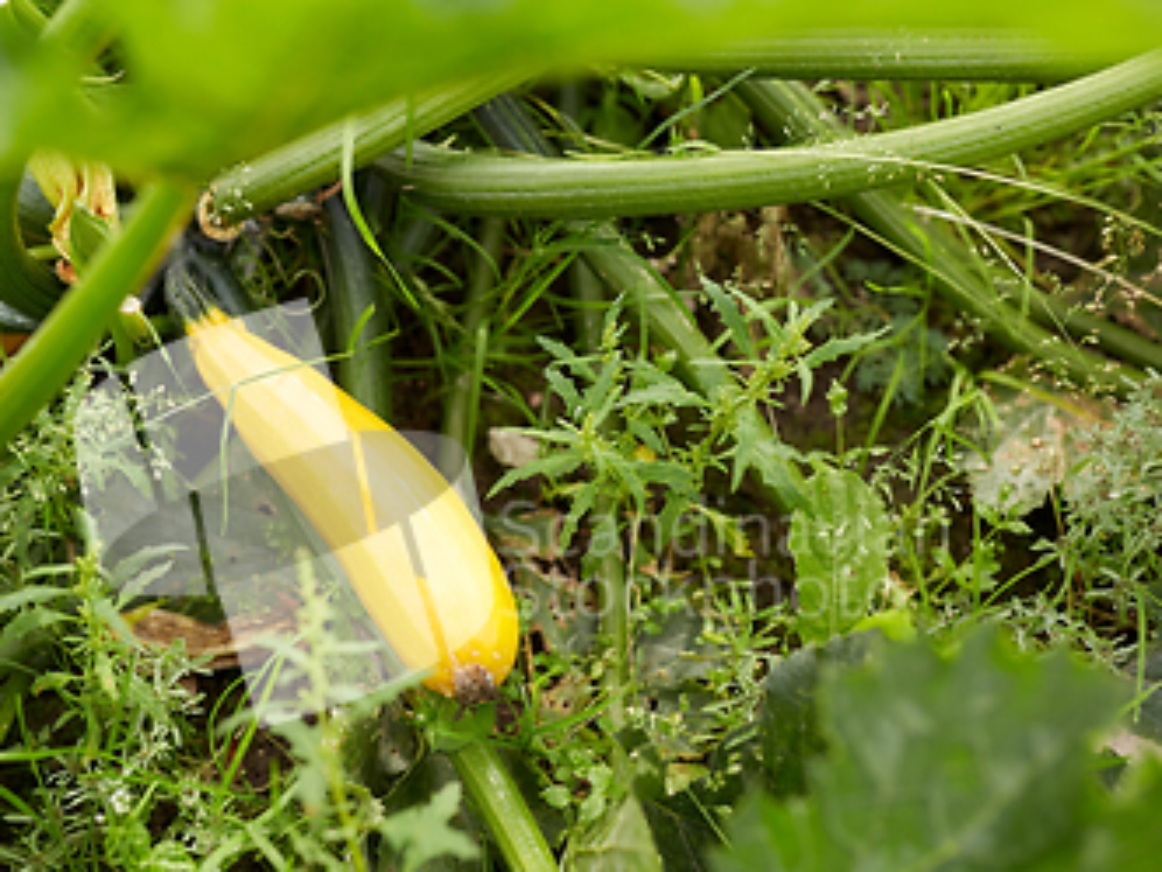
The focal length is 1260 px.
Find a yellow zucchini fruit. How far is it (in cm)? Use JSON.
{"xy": [369, 509], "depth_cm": 53.4}
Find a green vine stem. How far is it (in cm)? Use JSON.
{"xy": [778, 166], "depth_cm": 55.0}
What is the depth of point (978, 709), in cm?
33.9
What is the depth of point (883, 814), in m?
0.346
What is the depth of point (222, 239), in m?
0.589
